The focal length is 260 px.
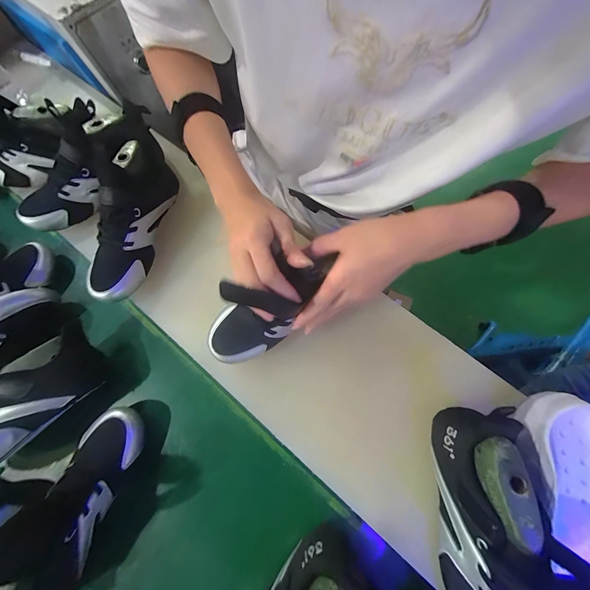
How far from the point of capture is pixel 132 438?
0.337 metres

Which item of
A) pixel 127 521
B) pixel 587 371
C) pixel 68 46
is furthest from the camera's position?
pixel 587 371

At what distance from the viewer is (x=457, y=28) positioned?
0.523 feet

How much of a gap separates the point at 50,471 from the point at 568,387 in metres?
0.862

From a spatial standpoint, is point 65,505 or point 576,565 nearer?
point 576,565

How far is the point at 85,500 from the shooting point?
0.975 feet

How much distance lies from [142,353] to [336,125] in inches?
16.06

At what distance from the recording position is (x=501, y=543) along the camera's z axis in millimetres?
224

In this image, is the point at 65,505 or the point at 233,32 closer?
the point at 233,32

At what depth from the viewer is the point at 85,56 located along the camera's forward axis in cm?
45.1

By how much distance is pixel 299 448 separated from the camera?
34.1cm

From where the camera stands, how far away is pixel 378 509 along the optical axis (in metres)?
0.294

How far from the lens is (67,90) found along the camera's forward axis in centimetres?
49.9

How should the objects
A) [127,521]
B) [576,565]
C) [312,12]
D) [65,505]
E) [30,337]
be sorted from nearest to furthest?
[312,12] < [576,565] < [65,505] < [127,521] < [30,337]

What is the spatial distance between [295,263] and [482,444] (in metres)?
0.247

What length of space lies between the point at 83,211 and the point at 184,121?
23.8 cm

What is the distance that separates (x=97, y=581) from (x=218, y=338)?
330 mm

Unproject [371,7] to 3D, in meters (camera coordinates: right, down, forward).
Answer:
(0.048, -0.179, 0.161)

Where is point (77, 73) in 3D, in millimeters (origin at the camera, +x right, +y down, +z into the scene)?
(-422, -430, 504)

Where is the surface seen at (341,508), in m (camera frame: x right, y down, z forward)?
(0.060, 0.277, 0.336)

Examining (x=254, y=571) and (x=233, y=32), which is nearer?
(x=233, y=32)

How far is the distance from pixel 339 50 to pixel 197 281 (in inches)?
11.57

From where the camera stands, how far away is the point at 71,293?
0.427 meters
